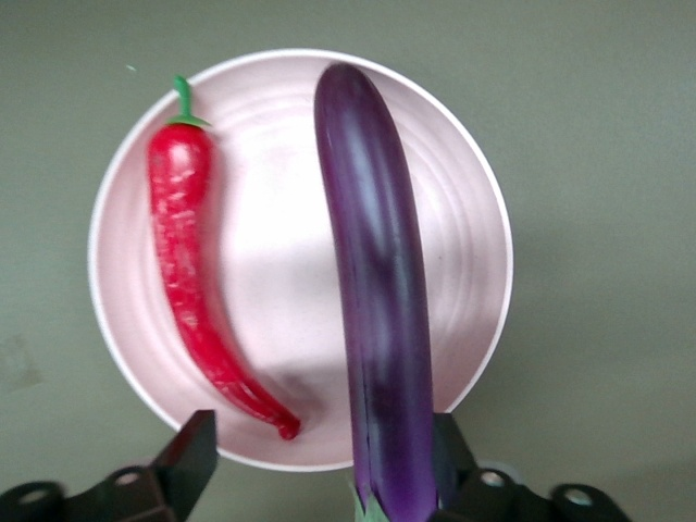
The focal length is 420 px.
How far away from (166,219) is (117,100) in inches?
3.06

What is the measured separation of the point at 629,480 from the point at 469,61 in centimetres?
23.9

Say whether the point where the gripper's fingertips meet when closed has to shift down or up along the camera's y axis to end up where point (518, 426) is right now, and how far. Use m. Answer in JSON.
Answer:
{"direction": "down", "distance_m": 0.025}

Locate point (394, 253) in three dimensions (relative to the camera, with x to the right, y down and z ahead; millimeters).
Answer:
(16, -4, 158)

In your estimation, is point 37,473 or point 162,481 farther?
point 37,473

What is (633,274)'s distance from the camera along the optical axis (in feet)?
0.715

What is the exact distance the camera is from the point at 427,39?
210 mm

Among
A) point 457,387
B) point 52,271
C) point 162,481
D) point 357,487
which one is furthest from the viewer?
point 52,271

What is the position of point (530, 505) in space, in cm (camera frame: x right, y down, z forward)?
(4.4, 6.0, 10.4)

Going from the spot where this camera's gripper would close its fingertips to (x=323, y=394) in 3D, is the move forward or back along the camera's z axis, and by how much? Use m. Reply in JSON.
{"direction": "forward", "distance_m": 0.058}

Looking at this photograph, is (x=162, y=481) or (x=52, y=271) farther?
(x=52, y=271)

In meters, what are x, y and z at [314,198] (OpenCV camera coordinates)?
(-0.019, -0.034, 0.214)

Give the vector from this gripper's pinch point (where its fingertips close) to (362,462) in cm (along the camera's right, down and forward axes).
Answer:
(1.5, 1.8, 0.7)

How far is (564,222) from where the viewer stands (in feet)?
0.710

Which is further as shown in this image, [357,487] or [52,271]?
[52,271]

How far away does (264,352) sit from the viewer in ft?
0.724

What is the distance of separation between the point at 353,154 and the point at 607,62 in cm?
14.9

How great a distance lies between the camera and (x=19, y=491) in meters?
0.099

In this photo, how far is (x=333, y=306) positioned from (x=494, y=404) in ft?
0.333

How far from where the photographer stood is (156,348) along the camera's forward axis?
210mm

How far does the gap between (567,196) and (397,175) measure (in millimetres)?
107

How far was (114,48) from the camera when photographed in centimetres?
21.3

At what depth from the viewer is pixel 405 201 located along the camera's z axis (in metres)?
0.162

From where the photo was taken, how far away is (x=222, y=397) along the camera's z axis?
21.6 centimetres

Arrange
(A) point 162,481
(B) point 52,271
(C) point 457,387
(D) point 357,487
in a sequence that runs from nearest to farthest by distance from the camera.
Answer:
1. (A) point 162,481
2. (D) point 357,487
3. (C) point 457,387
4. (B) point 52,271

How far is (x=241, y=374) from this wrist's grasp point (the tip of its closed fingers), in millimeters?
64

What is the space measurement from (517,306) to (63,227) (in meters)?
0.243
